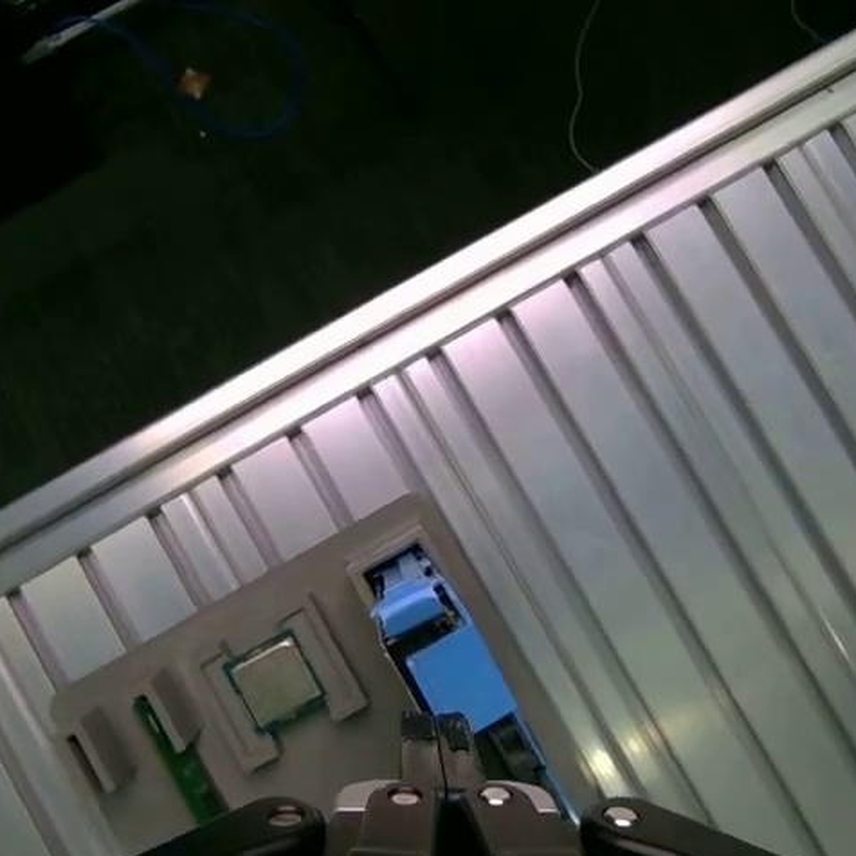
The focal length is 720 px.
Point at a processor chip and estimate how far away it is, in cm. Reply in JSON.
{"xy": [273, 676], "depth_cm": 32.6}
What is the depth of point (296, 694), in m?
0.325
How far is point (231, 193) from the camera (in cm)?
116.6
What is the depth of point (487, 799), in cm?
11.1
